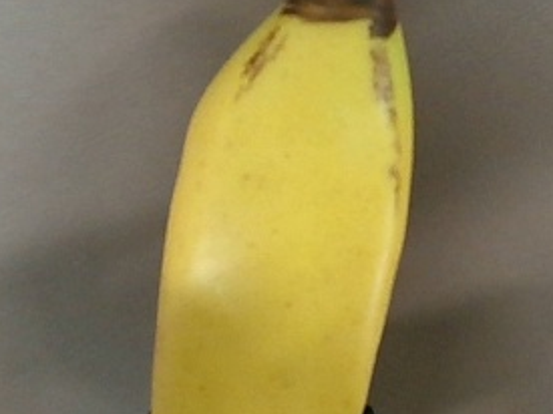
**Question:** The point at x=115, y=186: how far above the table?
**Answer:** 0.0 centimetres

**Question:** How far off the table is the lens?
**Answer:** 13.1 centimetres

